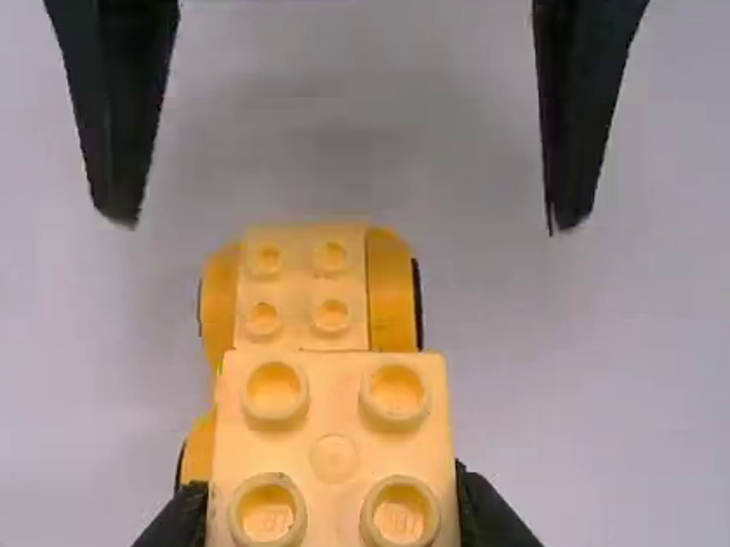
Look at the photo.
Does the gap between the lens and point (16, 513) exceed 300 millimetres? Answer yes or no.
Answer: no
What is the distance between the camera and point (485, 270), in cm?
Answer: approx. 21.1 centimetres
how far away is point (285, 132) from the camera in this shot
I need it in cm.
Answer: approx. 24.5 centimetres
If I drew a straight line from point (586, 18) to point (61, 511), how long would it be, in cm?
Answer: approx. 17.5 centimetres
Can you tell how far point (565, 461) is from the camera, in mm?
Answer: approx. 180 millimetres
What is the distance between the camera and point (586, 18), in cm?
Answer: approx. 12.7 centimetres
